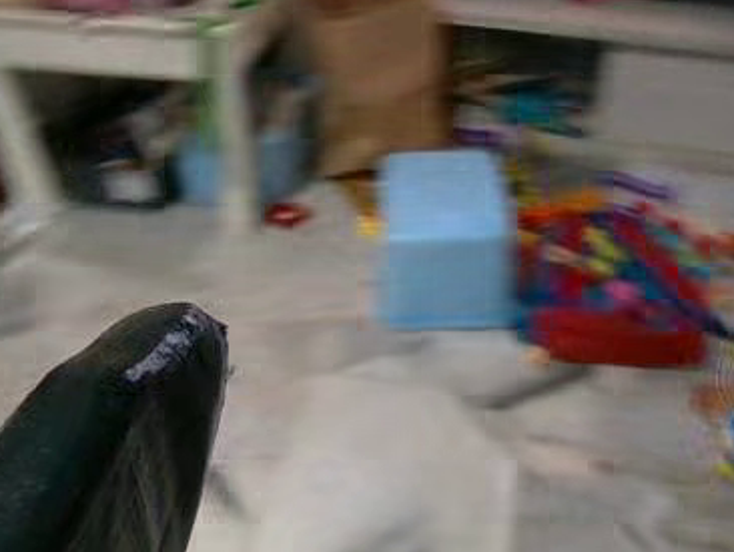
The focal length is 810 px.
Estimate the camera's range to the spot at pixel (179, 548). A rough figure will do.
Answer: Relative to the camera, the spot at pixel (179, 548) sits at a depth of 9 centimetres.
Relative to the camera, is the spot at pixel (556, 470) nearer than the spot at pixel (79, 432)? Write 1 for yes and 0 for no.
Answer: 0
Report the depth value at the spot at pixel (372, 528). A rough figure will do.
Answer: The spot at pixel (372, 528) is at a depth of 104 centimetres.
Camera-wise, the spot at pixel (203, 376) or the spot at pixel (67, 408), which is closer?
Answer: For the spot at pixel (203, 376) versus the spot at pixel (67, 408), closer to the camera is the spot at pixel (67, 408).
Next, the distance between the spot at pixel (179, 548) and the spot at pixel (556, 470). A rough figure will do.
Answer: Straight-line distance, the spot at pixel (179, 548) to the spot at pixel (556, 470): 109 centimetres.
How far from the camera would you say the spot at pixel (85, 400) is? A rough figure will do.
Answer: The z-distance from the camera to the spot at pixel (85, 400) is 7 centimetres.
Say how far the spot at pixel (67, 408) is from the spot at pixel (372, 528). A rough figure will do.
Answer: Between the spot at pixel (67, 408) and the spot at pixel (372, 528), the distance is 103 centimetres.
